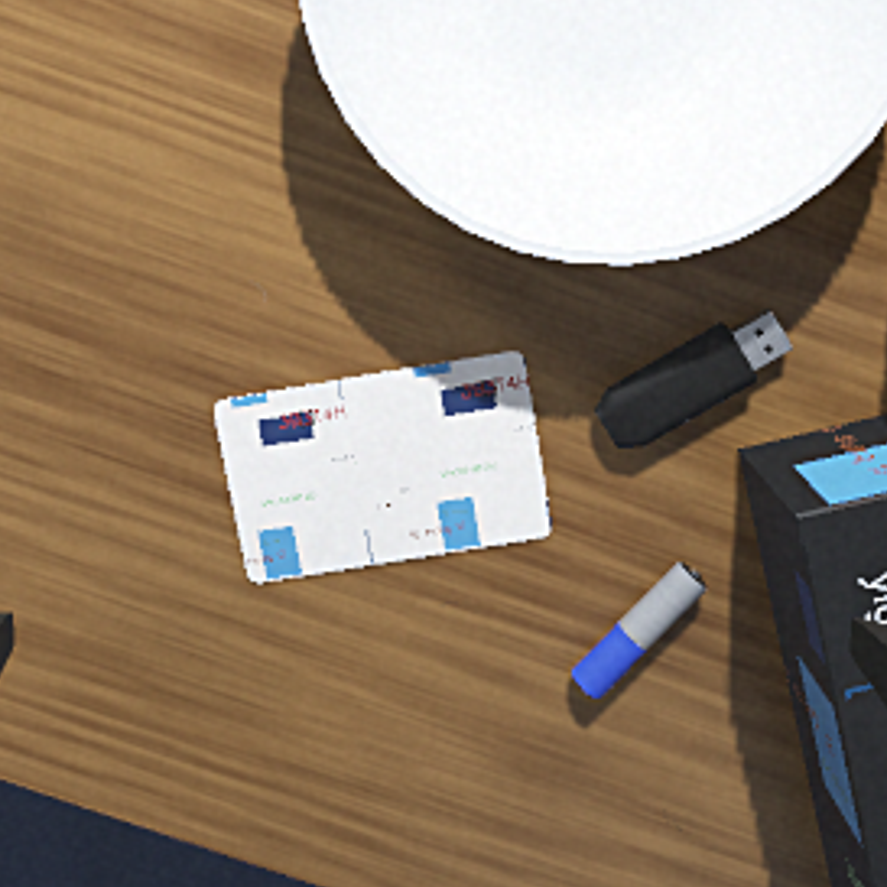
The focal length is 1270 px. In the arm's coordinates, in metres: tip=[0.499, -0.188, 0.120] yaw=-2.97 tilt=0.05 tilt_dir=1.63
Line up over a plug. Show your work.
Plug: at (690, 381)
Spot straight below the gripper: (401, 316)
Error right in the picture ≈ 0.077 m
Error up in the picture ≈ -0.014 m
Picture right, in the arm's axes = (cos(yaw), sin(yaw)) = (cos(-2.97), sin(-2.97)) = (-0.985, -0.171)
Picture up, in the arm's axes = (-sin(yaw), cos(yaw)) = (0.171, -0.985)
Move = error right * picture right + error up * picture up = 0.077 * (-0.985, -0.171) + (-0.014) * (0.171, -0.985) = (-0.078, 0.001) m
Target = tip + move = (0.499, -0.188) + (-0.078, 0.001) = (0.421, -0.187) m
Length of the move = sqrt((-0.078)^2 + 0.001^2) = 0.078 m
Lined up to begin with (within 0.02 m)? 0.078 >= 0.02, so no
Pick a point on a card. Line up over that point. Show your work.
Card: at (385, 466)
Spot straight below the gripper: (401, 316)
Error right in the picture ≈ -0.004 m
Error up in the picture ≈ -0.042 m
Picture right, in the arm's axes = (cos(yaw), sin(yaw)) = (cos(-2.97), sin(-2.97)) = (-0.985, -0.171)
Picture up, in the arm's axes = (-sin(yaw), cos(yaw)) = (0.171, -0.985)
Move = error right * picture right + error up * picture up = -0.004 * (-0.985, -0.171) + (-0.042) * (0.171, -0.985) = (-0.003, 0.042) m
Target = tip + move = (0.499, -0.188) + (-0.003, 0.042) = (0.496, -0.146) m
Length of the move = sqrt((-0.003)^2 + 0.042^2) = 0.042 m
Lined up to begin with (within 0.02 m)? 0.042 >= 0.02, so no
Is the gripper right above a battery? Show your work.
Battery: at (638, 628)
Spot straight below the gripper: (401, 316)
Error right in the picture ≈ 0.066 m
Error up in the picture ≈ -0.084 m
Picture right, in the arm's axes = (cos(yaw), sin(yaw)) = (cos(-2.97), sin(-2.97)) = (-0.985, -0.171)
Picture up, in the arm's axes = (-sin(yaw), cos(yaw)) = (0.171, -0.985)
Move = error right * picture right + error up * picture up = 0.066 * (-0.985, -0.171) + (-0.084) * (0.171, -0.985) = (-0.079, 0.071) m
Target = tip + move = (0.499, -0.188) + (-0.079, 0.071) = (0.420, -0.117) m
Length of the move = sqrt((-0.079)^2 + 0.071^2) = 0.106 m
Lined up (within 0.02 m)? 0.106 >= 0.02, so no
